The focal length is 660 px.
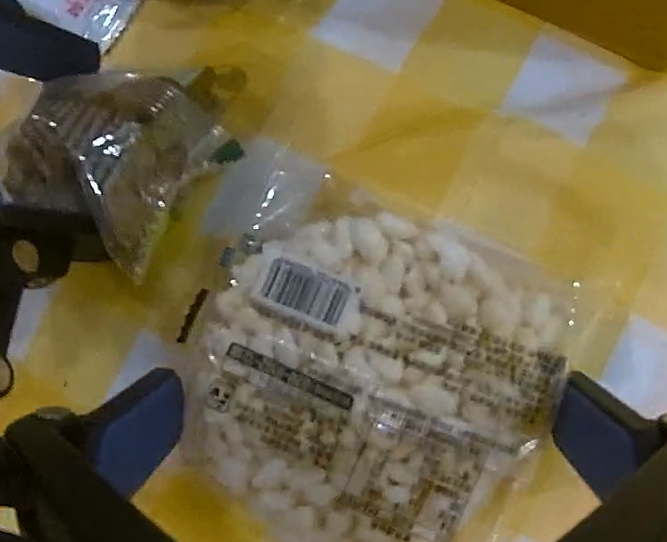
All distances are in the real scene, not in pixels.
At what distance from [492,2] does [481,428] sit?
0.113 m

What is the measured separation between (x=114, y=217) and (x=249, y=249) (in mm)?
32

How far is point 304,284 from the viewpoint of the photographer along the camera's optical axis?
5.43 inches

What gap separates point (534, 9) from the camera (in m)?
0.162

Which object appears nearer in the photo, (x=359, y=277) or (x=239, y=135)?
(x=359, y=277)

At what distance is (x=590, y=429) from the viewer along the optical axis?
0.357 ft

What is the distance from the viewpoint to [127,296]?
174 mm

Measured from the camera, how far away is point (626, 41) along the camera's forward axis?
15.3 cm

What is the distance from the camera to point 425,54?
0.560ft

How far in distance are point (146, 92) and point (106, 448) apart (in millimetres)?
93

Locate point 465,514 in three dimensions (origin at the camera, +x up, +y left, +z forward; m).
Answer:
(-0.052, -0.027, 0.133)

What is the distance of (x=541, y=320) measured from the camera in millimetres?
133

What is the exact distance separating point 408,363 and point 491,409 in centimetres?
2.0

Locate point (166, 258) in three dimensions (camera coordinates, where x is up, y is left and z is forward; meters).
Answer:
(0.003, 0.044, 0.173)

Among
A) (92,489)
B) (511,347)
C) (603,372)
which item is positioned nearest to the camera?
(92,489)

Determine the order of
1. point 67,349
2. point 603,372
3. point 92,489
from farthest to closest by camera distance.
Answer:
point 67,349 > point 603,372 > point 92,489

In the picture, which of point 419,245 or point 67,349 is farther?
point 67,349

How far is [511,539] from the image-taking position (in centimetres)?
14.0

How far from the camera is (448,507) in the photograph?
0.133 m

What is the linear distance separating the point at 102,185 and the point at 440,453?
95 millimetres

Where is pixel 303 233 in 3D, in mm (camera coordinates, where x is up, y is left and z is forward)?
(8, 6, 141)

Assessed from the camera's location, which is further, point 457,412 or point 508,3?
point 508,3
